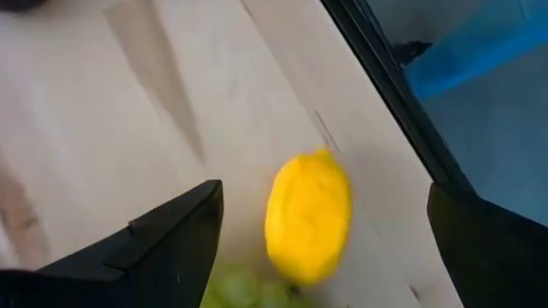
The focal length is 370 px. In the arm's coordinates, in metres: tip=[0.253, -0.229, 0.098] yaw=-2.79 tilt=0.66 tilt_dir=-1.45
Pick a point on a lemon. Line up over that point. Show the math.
Lemon: at (309, 216)
Where the gripper would land: (295, 216)
Error right in the picture ≈ 0.008 m
Error up in the picture ≈ 0.000 m
Picture right, in the arm's axes = (cos(yaw), sin(yaw)) = (cos(-2.79), sin(-2.79)) = (-0.939, -0.344)
Picture up, in the arm's axes = (-sin(yaw), cos(yaw)) = (0.344, -0.939)
Move = error right × picture right + error up × picture up = 0.008 × (-0.939, -0.344) + 0.000 × (0.344, -0.939) = (-0.008, -0.003) m
New position = tip + move = (0.253, -0.229) + (-0.008, -0.003) = (0.245, -0.232) m
Distance to move = √((-0.008)² + (-0.003)²) = 0.009 m
Lined up already (within 0.02 m)? 0.009 < 0.02, so yes
